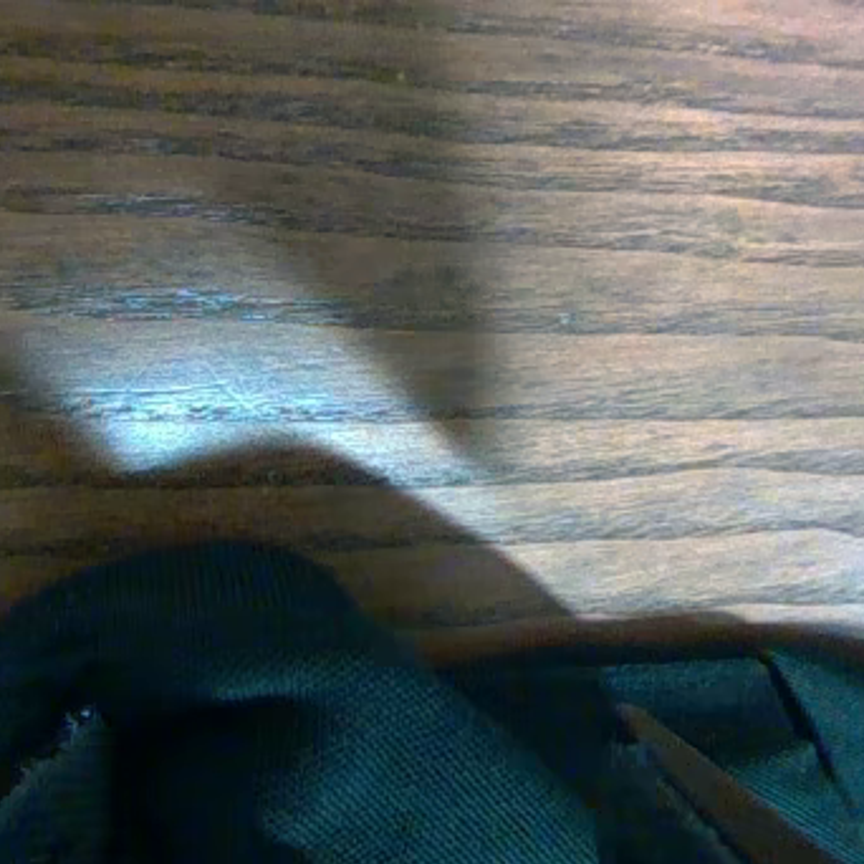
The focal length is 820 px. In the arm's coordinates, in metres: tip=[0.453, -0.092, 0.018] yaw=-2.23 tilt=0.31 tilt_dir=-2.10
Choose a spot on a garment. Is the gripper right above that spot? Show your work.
Garment: at (185, 746)
Going straight down, the gripper lands at: (325, 728)
Gap right in the image ≈ -0.016 m
Gap up in the image ≈ -0.004 m
Image right, in the arm's axes = (cos(yaw), sin(yaw)) = (cos(-2.23), sin(-2.23)) = (-0.612, -0.790)
Image up, in the arm's axes = (-sin(yaw), cos(yaw)) = (0.790, -0.612)
Move = gap right * image right + gap up * image up = -0.016 * (-0.612, -0.790) + (-0.004) * (0.790, -0.612) = (0.007, 0.015) m
New position = tip + move = (0.453, -0.092) + (0.007, 0.015) = (0.460, -0.077) m
Length of the move = sqrt(0.007^2 + 0.015^2) = 0.017 m
Lined up (within 0.02 m)? 0.017 < 0.02, so yes
